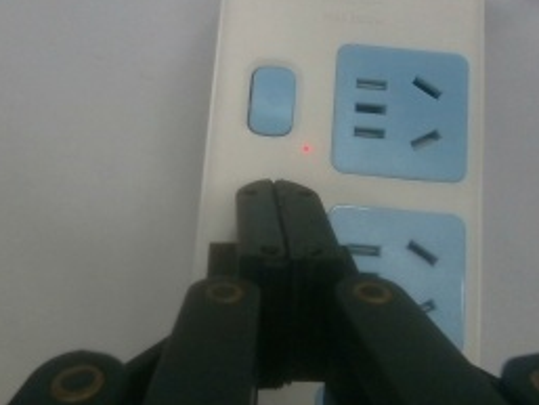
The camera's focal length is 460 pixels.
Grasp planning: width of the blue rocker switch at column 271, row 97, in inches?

0.4 in

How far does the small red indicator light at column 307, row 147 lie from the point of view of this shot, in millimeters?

114 mm

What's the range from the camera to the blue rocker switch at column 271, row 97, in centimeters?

11.6 cm

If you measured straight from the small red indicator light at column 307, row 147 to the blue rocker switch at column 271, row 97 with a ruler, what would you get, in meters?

0.016 m

